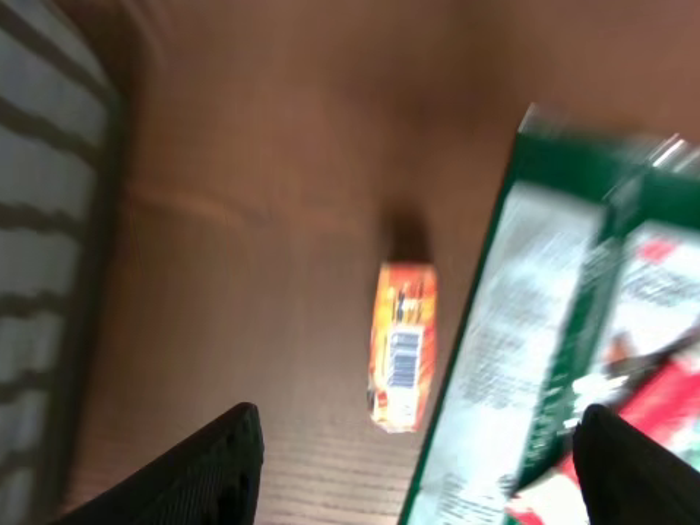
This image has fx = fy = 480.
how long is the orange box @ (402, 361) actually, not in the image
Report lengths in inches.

3.0 inches

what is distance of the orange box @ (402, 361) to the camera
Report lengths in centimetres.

21.1 centimetres

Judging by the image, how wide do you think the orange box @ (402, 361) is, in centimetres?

2.9 centimetres

